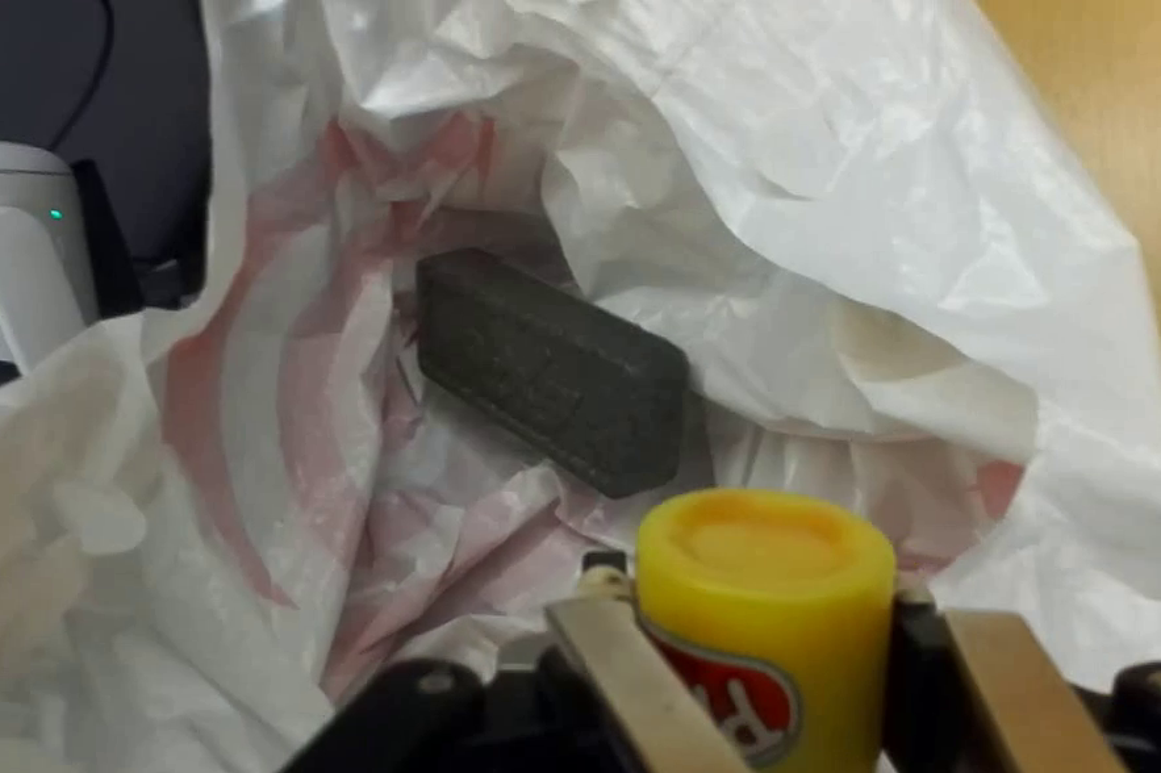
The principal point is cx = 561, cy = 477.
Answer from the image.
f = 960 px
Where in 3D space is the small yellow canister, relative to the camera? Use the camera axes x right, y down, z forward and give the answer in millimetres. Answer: (29, 24, 131)
